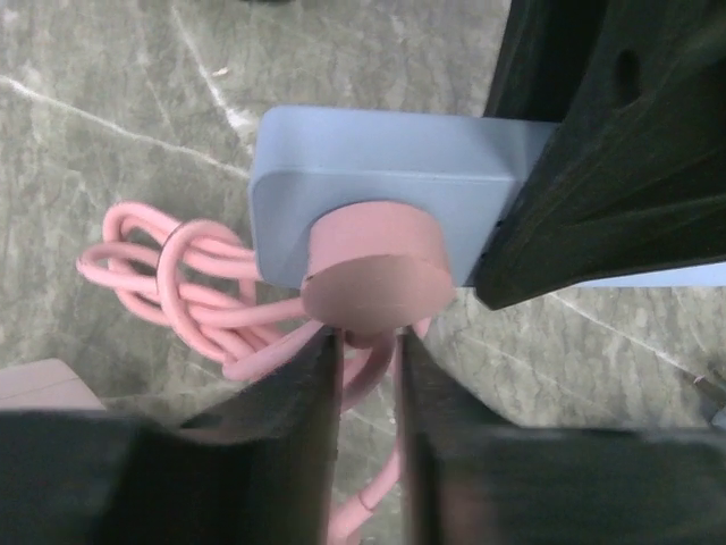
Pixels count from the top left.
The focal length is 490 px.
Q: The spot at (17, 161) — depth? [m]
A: That's 0.27 m.
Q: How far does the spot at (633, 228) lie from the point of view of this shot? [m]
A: It's roughly 0.11 m from the lens.
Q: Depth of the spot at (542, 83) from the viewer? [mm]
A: Approximately 123 mm.
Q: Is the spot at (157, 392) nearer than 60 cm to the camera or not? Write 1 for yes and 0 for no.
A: 1
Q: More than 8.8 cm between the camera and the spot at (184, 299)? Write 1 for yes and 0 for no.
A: 1
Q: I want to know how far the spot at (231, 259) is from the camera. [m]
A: Roughly 0.20 m from the viewpoint.
